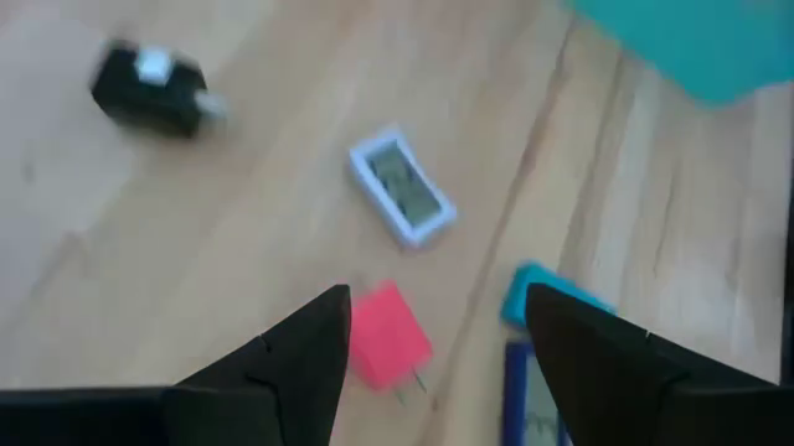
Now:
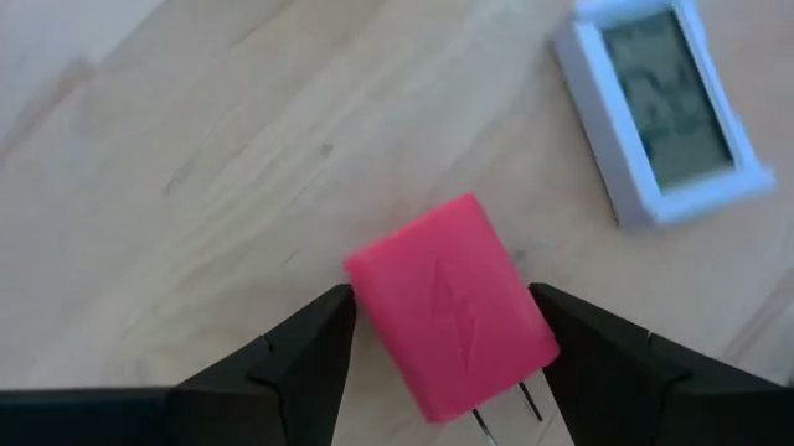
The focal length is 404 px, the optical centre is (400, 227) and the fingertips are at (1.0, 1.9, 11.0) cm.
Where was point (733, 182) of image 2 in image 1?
[442, 217]
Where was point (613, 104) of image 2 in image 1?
[379, 193]
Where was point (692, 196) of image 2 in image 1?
[427, 228]
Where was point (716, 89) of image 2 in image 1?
[422, 176]
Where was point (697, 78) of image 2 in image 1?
[415, 173]
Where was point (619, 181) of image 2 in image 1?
[395, 229]
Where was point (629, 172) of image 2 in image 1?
[397, 224]
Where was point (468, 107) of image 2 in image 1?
[311, 209]
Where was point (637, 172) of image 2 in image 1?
[400, 223]
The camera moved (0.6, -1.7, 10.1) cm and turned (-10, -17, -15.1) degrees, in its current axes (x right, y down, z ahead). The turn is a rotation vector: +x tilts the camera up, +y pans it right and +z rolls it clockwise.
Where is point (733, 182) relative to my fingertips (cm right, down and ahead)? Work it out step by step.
In image 1: (442, 217)
Lens distortion: small
With the camera's turn undone = (442, 217) rotated by (10, 17, 15.1) degrees = (583, 171)
Shift in x = 583 - 733 = -150 px
Pixels from centre = 583 - 400 = 183 px
Depth = (focal length * move right - pixels from centre * move ahead) / shift = (404 * 0.6 - 183 * 10.1) / (-150) = (242.4 - 1848.3) / (-150) = -1605.9 / (-150) = 10.7 cm
Right of the camera ~ 9.0 cm
Down from the camera ~ -1.2 cm
From the fingertips = (right, down, depth) - fingertips = (9.0, -1.2, 10.7) - (1.0, 1.9, 11.0) = (8.0, -3.1, -0.3) cm
Between the fingers? no
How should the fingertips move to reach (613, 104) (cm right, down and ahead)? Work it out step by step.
In image 1: (379, 193)
Lens distortion: small
With the camera's turn undone = (379, 193) rotated by (10, 17, 15.1) degrees = (521, 130)
Shift in x = 521 - 613 = -92 px
Pixels from centre = 521 - 400 = 121 px
Depth = (focal length * move right - pixels from centre * move ahead) / shift = (404 * 0.6 - 121 * 10.1) / (-92) = (242.4 - 1222.1) / (-92) = -979.7 / (-92) = 10.6 cm
Right of the camera = (x - centre x) * depth / focal length = (613 - 400) * 10.6 / 404 = 5.6 cm
Down from the camera = (y - centre y) * depth / focal length = (104 - 227) * 10.6 / 404 = -3.2 cm
From the fingertips = (right, down, depth) - fingertips = (5.6, -3.2, 10.6) - (1.0, 1.9, 11.0) = (4.6, -5.1, -0.4) cm
Between the fingers? no
